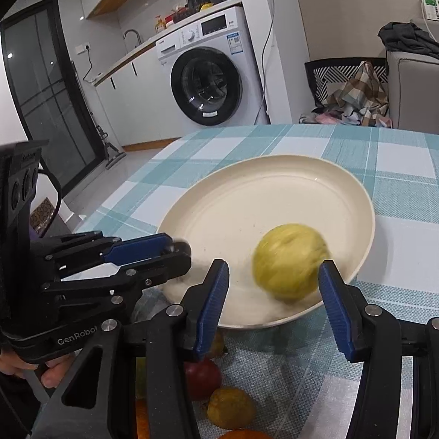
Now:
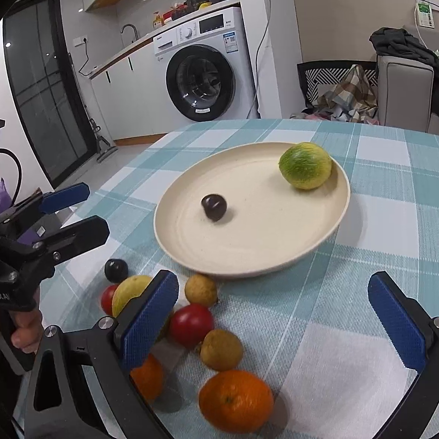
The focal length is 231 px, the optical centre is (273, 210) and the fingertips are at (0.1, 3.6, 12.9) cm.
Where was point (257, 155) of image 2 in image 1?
[267, 170]
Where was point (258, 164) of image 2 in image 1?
[269, 180]
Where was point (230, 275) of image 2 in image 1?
[239, 327]
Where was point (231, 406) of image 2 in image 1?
out of view
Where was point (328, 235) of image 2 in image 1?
[355, 273]
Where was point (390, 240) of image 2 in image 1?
[418, 273]
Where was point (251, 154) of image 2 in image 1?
[261, 169]
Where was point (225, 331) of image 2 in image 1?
[233, 386]
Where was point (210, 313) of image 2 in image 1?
[216, 366]
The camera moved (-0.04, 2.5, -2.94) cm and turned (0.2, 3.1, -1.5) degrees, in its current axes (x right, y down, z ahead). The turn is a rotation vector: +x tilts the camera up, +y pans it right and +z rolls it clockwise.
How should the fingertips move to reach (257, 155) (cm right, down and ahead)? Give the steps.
Match in image 1: (267, 170)
Lens distortion: small
With the camera's turn undone = (267, 170) rotated by (-0.2, -3.1, 1.5) degrees = (256, 170)
Parallax in y = 170 - 155 = 15 px
Pixels from centre = 170 - 210 = -40 px
Depth = (focal length * move down - pixels from centre * move ahead) / parallax = (231 * 2.5 - (-40) * (-2.94)) / 15 = (577.5 - 117.6) / 15 = 459.9 / 15 = 30.7 cm
Right of the camera = (x - centre x) * depth / focal length = (257 - 273) * 30.7 / 231 = -2.1 cm
Down from the camera = (y - centre y) * depth / focal length = (155 - 210) * 30.7 / 231 = -7.3 cm
Offset = (right, down, depth) - fingertips = (-2.1, -7.3, 30.7) - (0.1, 3.6, 12.9) = (-2.2, -10.9, 17.8) cm
Between the fingers? no
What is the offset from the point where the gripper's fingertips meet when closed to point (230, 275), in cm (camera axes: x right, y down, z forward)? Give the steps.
Match in image 1: (239, 327)
Lens distortion: too large to triangulate
Depth: about 14.9 cm
Right of the camera = (x - centre x) * depth / focal length = (230 - 273) * 14.9 / 231 = -2.8 cm
Down from the camera = (y - centre y) * depth / focal length = (275 - 210) * 14.9 / 231 = 4.2 cm
Offset = (right, down, depth) - fingertips = (-2.8, 4.2, 14.9) - (0.1, 3.6, 12.9) = (-2.9, 0.6, 2.0) cm
Between the fingers? no
